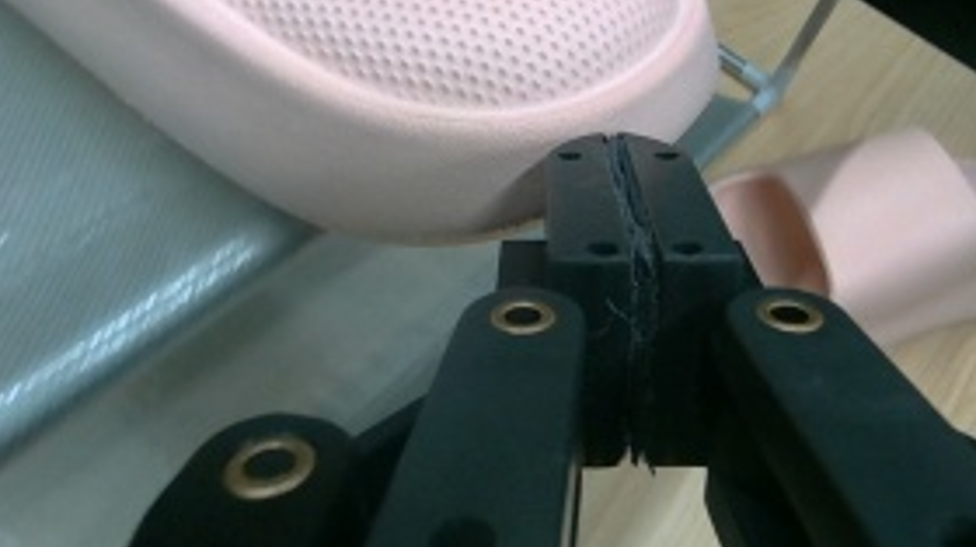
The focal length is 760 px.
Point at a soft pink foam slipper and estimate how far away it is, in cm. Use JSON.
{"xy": [939, 242], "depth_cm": 31.9}
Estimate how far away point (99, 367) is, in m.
0.11
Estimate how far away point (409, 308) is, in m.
0.33
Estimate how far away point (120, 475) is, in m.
0.26
